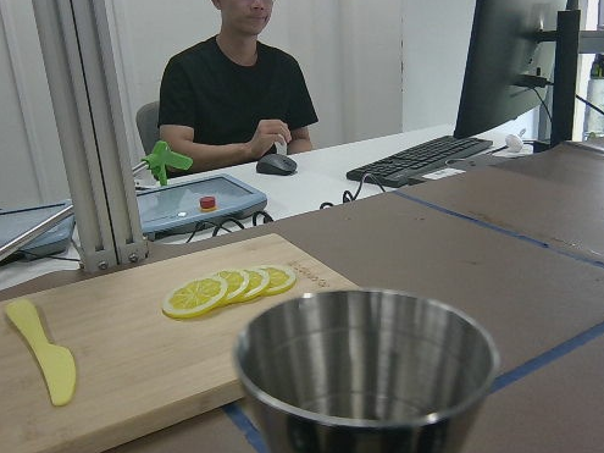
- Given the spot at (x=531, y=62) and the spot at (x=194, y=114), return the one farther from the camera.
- The spot at (x=194, y=114)
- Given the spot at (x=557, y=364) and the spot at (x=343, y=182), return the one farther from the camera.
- The spot at (x=343, y=182)
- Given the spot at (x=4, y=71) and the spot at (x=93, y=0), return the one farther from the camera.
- The spot at (x=4, y=71)
